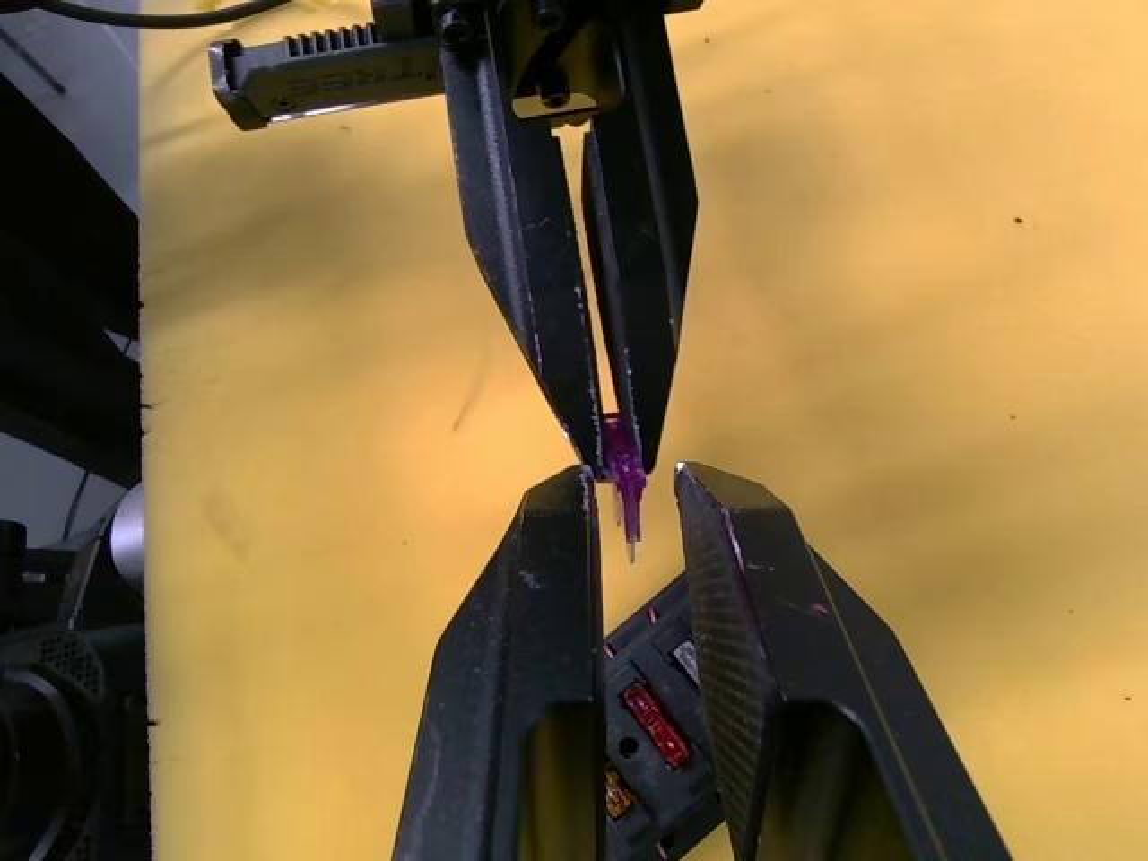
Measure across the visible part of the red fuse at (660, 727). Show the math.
True span ≈ 2.0 cm
Opposite edges: (630, 687), (687, 763)
Apparent span = √((687 - 630)² + (763 - 687)²) = 95 px
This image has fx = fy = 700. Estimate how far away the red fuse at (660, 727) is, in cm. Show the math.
Depth = focal length · true span / apparent span = 700 · 2.0 / 95 = 14.7 cm
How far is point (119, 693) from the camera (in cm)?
30.6
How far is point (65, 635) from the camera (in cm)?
30.3
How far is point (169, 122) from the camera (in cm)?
30.2
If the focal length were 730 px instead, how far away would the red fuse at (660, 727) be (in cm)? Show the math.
Depth = focal length · true span / apparent span = 730 · 2.0 / 95 = 15.4 cm
